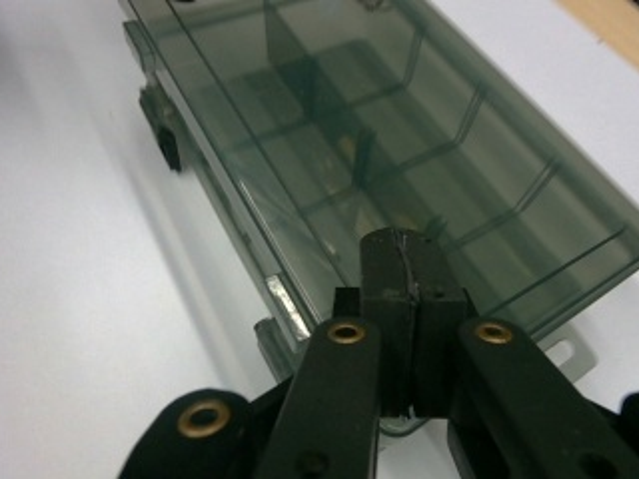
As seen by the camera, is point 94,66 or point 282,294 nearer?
point 282,294

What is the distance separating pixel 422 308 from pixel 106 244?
0.520 ft

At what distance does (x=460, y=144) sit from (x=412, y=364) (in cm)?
16.8

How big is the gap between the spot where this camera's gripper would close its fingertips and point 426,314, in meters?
0.034

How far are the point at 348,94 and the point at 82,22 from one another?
0.159m

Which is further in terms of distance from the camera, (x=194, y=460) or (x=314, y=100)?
(x=314, y=100)

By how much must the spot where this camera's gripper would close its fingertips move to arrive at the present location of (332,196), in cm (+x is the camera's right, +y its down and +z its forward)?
(-1.2, -2.7, 9.4)

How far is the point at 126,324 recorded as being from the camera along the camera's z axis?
176 mm

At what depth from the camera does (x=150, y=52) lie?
0.187m

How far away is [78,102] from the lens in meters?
0.231

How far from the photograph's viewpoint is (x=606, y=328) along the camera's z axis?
0.178 meters

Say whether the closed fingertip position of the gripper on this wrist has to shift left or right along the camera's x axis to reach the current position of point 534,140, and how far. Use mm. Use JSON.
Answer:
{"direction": "right", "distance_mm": 74}

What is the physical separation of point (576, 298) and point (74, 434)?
179mm

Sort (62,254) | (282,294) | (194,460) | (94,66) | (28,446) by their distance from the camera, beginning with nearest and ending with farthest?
1. (194,460)
2. (282,294)
3. (28,446)
4. (62,254)
5. (94,66)

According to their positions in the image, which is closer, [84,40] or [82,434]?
[82,434]

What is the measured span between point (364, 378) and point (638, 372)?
0.170 metres

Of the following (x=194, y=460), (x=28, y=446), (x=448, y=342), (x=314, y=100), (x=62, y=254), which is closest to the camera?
(x=194, y=460)

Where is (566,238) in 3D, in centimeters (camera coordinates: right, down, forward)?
(11.1, 0.0, 18.6)

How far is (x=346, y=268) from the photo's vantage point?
0.188m

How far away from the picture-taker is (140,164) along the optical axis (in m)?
0.213

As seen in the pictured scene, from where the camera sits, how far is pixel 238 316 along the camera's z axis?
0.178 m

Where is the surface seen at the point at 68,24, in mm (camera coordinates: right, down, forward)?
(-142, -122, 259)

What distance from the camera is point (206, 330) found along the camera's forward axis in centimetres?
17.6

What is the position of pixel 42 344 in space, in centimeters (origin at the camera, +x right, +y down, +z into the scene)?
(-10.3, 3.9, 17.2)

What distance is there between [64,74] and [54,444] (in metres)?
0.183

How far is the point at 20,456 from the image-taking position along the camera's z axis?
154 millimetres

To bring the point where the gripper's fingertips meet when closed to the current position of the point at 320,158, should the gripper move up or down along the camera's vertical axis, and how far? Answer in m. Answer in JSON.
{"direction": "up", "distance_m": 0.046}
